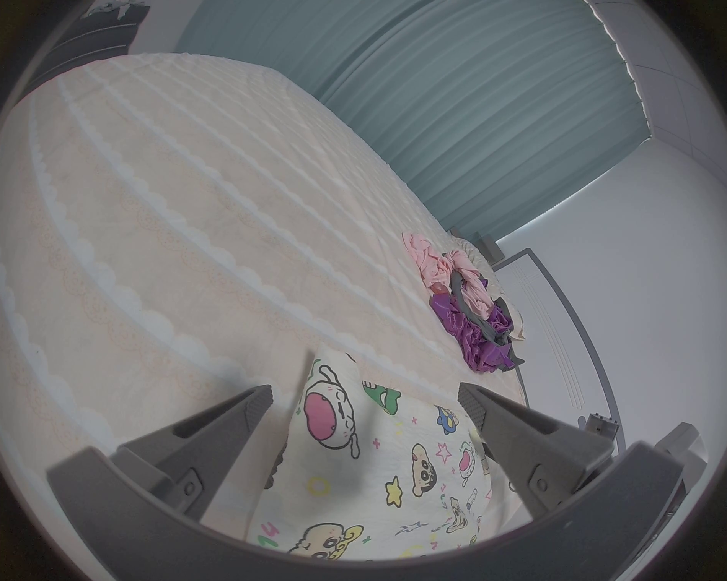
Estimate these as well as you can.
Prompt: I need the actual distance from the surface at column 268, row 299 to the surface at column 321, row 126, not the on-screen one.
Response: 0.660 m

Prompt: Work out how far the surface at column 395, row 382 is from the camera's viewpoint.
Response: 0.221 m

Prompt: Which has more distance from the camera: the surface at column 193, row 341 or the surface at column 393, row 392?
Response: the surface at column 393, row 392

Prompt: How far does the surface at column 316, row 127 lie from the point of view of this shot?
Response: 0.495 m

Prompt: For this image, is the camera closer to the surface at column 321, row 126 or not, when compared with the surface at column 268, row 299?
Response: no

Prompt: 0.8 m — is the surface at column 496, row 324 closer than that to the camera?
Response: yes

